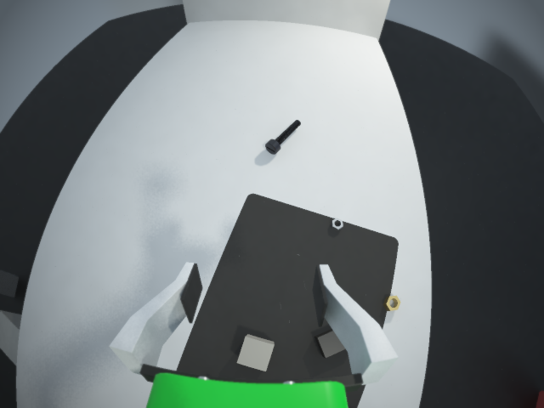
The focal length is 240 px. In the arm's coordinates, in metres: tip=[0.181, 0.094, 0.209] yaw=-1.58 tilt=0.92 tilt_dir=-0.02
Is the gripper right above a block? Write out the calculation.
Block: at (329, 343)
Where the gripper would land if lowered vertically: (263, 300)
Offset right in the picture ≈ 0.101 m
Offset up in the picture ≈ -0.073 m
Picture right, in the arm's axes = (cos(yaw), sin(yaw)) = (cos(-1.58), sin(-1.58)) = (-0.009, -1.000)
Picture up, in the arm's axes = (-sin(yaw), cos(yaw)) = (1.000, -0.009)
Move = offset right * picture right + offset up * picture up = 0.101 * (-0.009, -1.000) + (-0.073) * (1.000, -0.009) = (-0.074, -0.100) m
Goal = tip + move = (0.181, 0.094) + (-0.074, -0.100) = (0.107, -0.006) m
Distance to move = sqrt((-0.074)^2 + (-0.100)^2) = 0.124 m
Lined up (within 0.02 m)? 0.124 >= 0.02, so no
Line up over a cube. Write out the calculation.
Cube: at (256, 353)
Where the gripper would land if lowered vertically: (263, 300)
Offset right in the picture ≈ -0.009 m
Offset up in the picture ≈ -0.082 m
Picture right, in the arm's axes = (cos(yaw), sin(yaw)) = (cos(-1.58), sin(-1.58)) = (-0.009, -1.000)
Picture up, in the arm's axes = (-sin(yaw), cos(yaw)) = (1.000, -0.009)
Move = offset right * picture right + offset up * picture up = -0.009 * (-0.009, -1.000) + (-0.082) * (1.000, -0.009) = (-0.082, 0.010) m
Goal = tip + move = (0.181, 0.094) + (-0.082, 0.010) = (0.099, 0.104) m
Distance to move = sqrt((-0.082)^2 + 0.010^2) = 0.083 m
Already lined up (within 0.02 m)? 0.083 >= 0.02, so no
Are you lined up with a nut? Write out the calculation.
Nut: at (337, 221)
Where the gripper would land if lowered vertically: (263, 300)
Offset right in the picture ≈ 0.132 m
Offset up in the picture ≈ 0.138 m
Picture right, in the arm's axes = (cos(yaw), sin(yaw)) = (cos(-1.58), sin(-1.58)) = (-0.009, -1.000)
Picture up, in the arm's axes = (-sin(yaw), cos(yaw)) = (1.000, -0.009)
Move = offset right * picture right + offset up * picture up = 0.132 * (-0.009, -1.000) + 0.138 * (1.000, -0.009) = (0.137, -0.133) m
Goal = tip + move = (0.181, 0.094) + (0.137, -0.133) = (0.318, -0.039) m
Distance to move = sqrt(0.137^2 + (-0.133)^2) = 0.191 m
Lined up (within 0.02 m)? 0.191 >= 0.02, so no
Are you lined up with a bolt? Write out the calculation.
Bolt: at (275, 144)
Where the gripper would land if lowered vertically: (263, 300)
Offset right in the picture ≈ 0.020 m
Offset up in the picture ≈ 0.296 m
Picture right, in the arm's axes = (cos(yaw), sin(yaw)) = (cos(-1.58), sin(-1.58)) = (-0.009, -1.000)
Picture up, in the arm's axes = (-sin(yaw), cos(yaw)) = (1.000, -0.009)
Move = offset right * picture right + offset up * picture up = 0.020 * (-0.009, -1.000) + 0.296 * (1.000, -0.009) = (0.296, -0.023) m
Goal = tip + move = (0.181, 0.094) + (0.296, -0.023) = (0.477, 0.071) m
Distance to move = sqrt(0.296^2 + (-0.023)^2) = 0.297 m
Lined up (within 0.02 m)? 0.297 >= 0.02, so no
